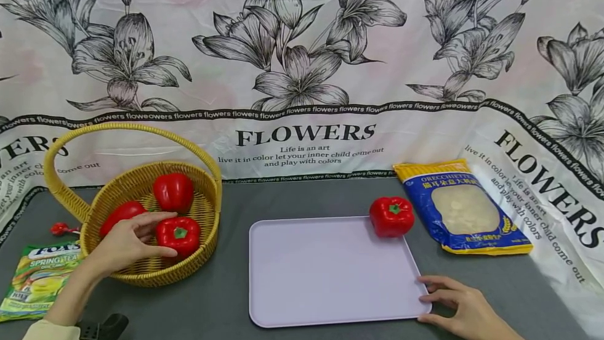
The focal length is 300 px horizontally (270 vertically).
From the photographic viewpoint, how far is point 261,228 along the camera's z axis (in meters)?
0.586

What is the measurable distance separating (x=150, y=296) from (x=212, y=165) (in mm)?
280

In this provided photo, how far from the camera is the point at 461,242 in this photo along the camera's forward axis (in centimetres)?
58.6

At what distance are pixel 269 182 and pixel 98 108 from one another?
0.375m

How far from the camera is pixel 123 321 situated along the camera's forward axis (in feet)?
1.249

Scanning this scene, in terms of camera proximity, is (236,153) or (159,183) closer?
(159,183)

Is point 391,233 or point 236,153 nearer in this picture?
point 391,233

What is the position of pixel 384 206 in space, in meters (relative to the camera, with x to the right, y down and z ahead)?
(0.151, 0.076, 0.560)

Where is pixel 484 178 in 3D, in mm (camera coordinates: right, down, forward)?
(436, 23, 748)

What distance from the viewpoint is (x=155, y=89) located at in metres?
0.514

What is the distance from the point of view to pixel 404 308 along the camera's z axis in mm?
493

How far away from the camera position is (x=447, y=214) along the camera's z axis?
63.8cm

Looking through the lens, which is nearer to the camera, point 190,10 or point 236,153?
point 190,10

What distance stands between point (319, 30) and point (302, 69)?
0.071 m

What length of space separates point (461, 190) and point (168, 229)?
60.8cm

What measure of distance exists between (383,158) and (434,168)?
119 millimetres

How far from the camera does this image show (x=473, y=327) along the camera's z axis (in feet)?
1.413

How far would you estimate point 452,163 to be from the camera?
0.769m

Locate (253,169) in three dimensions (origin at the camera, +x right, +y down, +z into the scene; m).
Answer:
(-0.113, -0.001, 0.683)

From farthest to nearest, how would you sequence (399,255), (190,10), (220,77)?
(399,255) > (220,77) > (190,10)

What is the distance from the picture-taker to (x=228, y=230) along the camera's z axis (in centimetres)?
57.9

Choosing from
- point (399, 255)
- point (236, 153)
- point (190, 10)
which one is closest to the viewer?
point (190, 10)

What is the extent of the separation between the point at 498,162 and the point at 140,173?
2.608 ft
